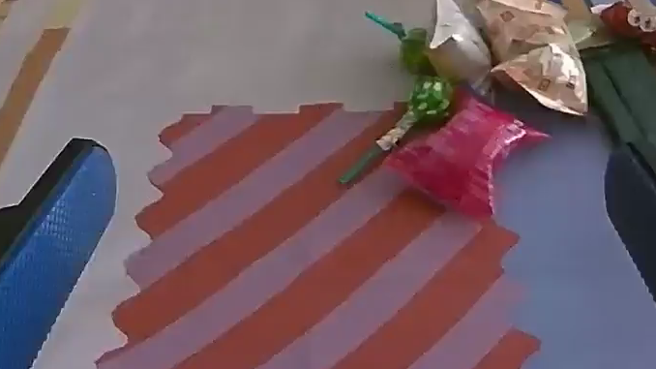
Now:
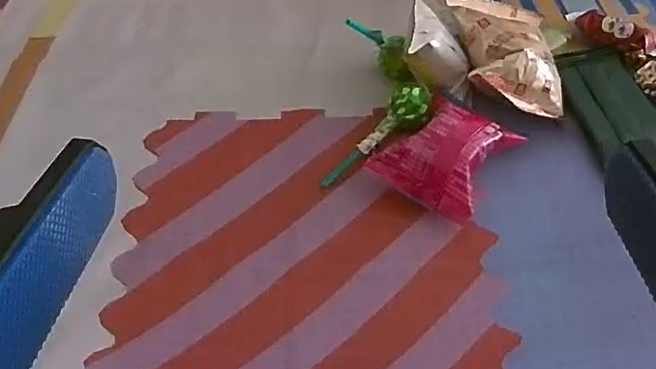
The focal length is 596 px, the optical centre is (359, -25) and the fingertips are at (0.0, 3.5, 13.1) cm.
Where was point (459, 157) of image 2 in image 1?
[481, 155]
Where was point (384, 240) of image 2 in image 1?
[402, 240]
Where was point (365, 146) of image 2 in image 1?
[385, 143]
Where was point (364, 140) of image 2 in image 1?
[384, 137]
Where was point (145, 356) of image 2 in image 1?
[157, 357]
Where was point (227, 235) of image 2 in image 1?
[243, 233]
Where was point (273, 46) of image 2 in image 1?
[291, 37]
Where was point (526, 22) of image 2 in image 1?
[551, 15]
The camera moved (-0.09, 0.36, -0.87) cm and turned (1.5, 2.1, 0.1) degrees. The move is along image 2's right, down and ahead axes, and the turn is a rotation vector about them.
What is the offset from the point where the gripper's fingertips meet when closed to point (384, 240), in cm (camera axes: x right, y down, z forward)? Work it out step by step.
In image 1: (402, 240)
Lens distortion: noticeable, but triangulation still works here
Corrected for the turn = (402, 240) rotated by (-1.5, -2.1, -0.1) degrees = (381, 258)
Parallax in y = 258 − 240 = 18 px
Pixels from centre = 258 − (-25) = 283 px
Depth = (focal length × move down − pixels from centre × move ahead) ÷ parallax = (596 × 0.36 − 283 × (-0.87)) ÷ 18 = (214.56 − (-246.21)) ÷ 18 = 460.77 ÷ 18 = 25.6 cm
Right of the camera ≈ 1.1 cm
Down from the camera ≈ 12.3 cm
From the fingertips = (right, down, depth) − fingertips = (1.1, 12.3, 25.6) − (0.0, 3.5, 13.1) = (1.1, 8.8, 12.5) cm
Between the fingers? no
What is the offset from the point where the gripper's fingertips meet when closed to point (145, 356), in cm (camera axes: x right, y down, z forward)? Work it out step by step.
In image 1: (157, 357)
Lens distortion: noticeable, but triangulation still works here
Corrected for the turn = (157, 357) rotated by (-1.5, -2.1, -0.1) degrees = (129, 385)
Parallax in y = 385 − 356 = 29 px
Pixels from centre = 385 − (-25) = 410 px
Depth = (focal length × move down − pixels from centre × move ahead) ÷ parallax = (596 × 0.36 − 410 × (-0.87)) ÷ 29 = (214.56 − (-356.7)) ÷ 29 = 571.26 ÷ 29 = 19.7 cm
Right of the camera ≈ -8.8 cm
Down from the camera ≈ 15.7 cm
From the fingertips = (right, down, depth) − fingertips = (-8.8, 15.7, 19.7) − (0.0, 3.5, 13.1) = (-8.8, 12.2, 6.6) cm
Between the fingers? no
